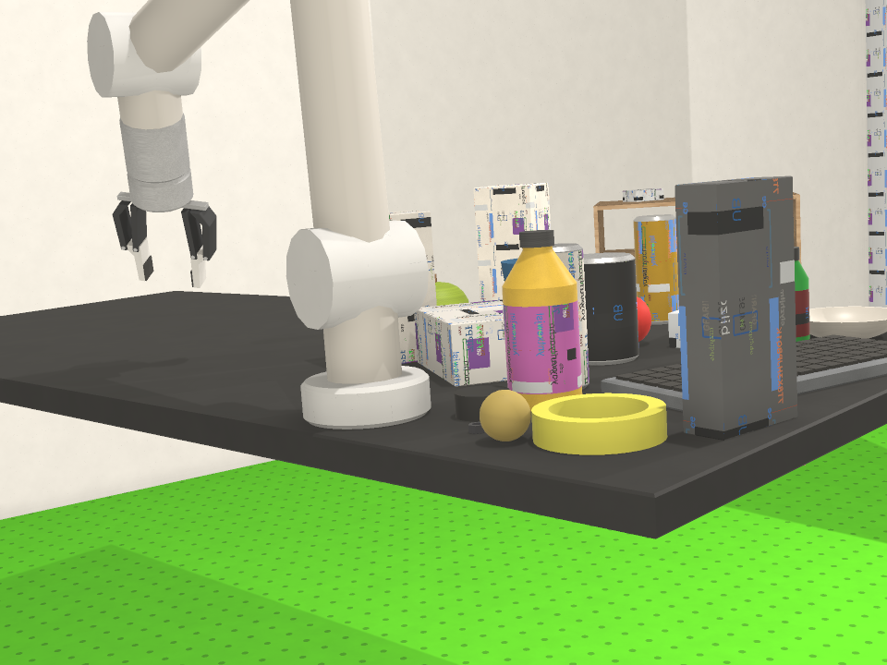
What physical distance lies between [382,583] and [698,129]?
270.6cm

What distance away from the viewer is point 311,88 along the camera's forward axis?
950mm

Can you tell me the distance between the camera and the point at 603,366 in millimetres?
1169

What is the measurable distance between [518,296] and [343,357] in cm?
15.8

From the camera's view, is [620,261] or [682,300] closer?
[682,300]

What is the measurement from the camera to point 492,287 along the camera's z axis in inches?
55.41

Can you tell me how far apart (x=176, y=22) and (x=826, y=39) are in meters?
4.362

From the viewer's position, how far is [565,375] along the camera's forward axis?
0.978 meters

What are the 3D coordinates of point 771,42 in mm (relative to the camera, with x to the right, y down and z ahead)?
(1356, -1196, 4717)

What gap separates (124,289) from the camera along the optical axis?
3276mm

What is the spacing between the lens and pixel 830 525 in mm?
2637

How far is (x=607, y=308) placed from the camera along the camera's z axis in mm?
1162

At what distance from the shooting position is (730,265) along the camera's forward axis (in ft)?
2.723

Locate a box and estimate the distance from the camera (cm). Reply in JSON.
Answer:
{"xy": [736, 305], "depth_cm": 83.8}

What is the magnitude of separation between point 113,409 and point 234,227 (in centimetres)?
233.0

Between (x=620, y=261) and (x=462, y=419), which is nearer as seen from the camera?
(x=462, y=419)

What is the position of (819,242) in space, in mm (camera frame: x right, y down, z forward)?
(1641, -394, 4993)

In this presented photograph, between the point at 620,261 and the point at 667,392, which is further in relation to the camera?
the point at 620,261

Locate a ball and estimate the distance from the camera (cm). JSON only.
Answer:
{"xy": [504, 415], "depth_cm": 86.2}
